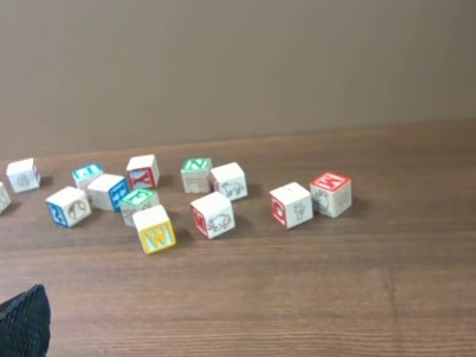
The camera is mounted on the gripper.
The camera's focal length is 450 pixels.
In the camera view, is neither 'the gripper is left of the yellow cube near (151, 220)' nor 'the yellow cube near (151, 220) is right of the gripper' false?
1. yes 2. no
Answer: 2
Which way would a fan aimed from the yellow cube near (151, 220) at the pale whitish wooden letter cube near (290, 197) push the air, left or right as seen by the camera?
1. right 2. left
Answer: 1
